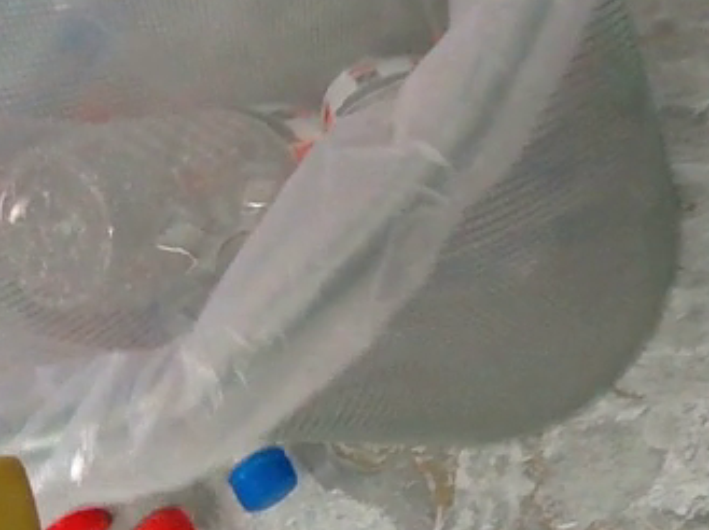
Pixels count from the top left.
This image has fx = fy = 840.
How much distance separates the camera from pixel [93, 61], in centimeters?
37.3
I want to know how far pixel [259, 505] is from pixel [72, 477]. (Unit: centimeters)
27.8
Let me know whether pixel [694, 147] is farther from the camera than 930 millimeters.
no
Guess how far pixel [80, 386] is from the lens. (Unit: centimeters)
16.7
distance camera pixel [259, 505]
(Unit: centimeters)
42.9
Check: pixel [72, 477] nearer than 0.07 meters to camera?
no
